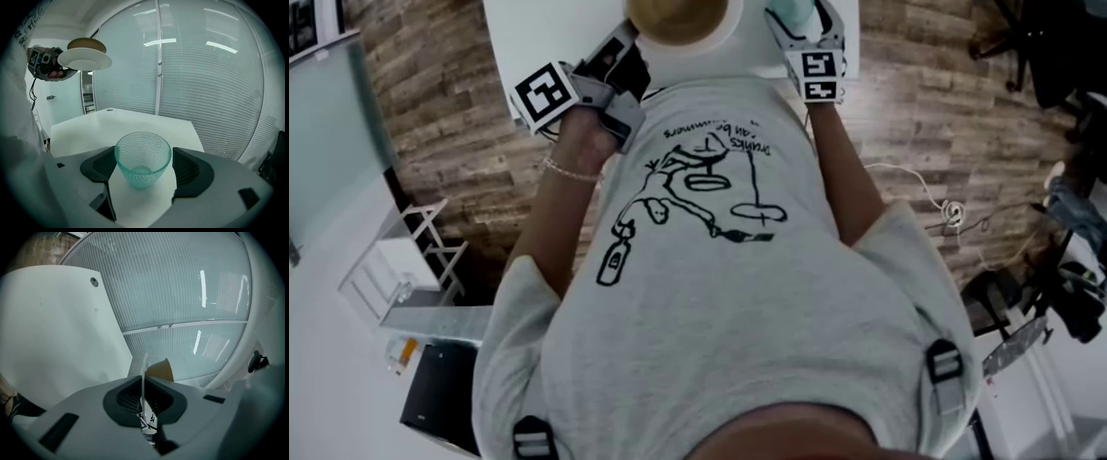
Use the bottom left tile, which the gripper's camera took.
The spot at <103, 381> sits 30.5 centimeters from the camera.
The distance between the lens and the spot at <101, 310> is 33.2 centimeters.
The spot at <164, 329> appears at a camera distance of 58.2 centimeters.
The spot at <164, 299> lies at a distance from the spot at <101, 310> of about 44.0 centimeters.
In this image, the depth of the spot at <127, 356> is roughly 61.5 centimeters.
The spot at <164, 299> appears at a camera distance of 43.2 centimeters.
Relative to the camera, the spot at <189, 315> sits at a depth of 47.4 centimeters.
